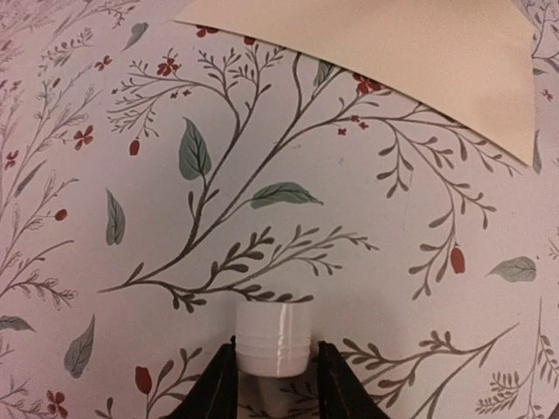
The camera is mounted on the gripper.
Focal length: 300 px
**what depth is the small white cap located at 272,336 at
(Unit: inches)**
about 3.1 in

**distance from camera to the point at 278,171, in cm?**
about 11.8 cm

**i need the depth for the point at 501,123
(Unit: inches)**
about 4.8 in

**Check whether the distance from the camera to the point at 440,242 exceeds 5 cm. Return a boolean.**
true

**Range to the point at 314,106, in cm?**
about 12.7 cm

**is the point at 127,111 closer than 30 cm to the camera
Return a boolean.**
true

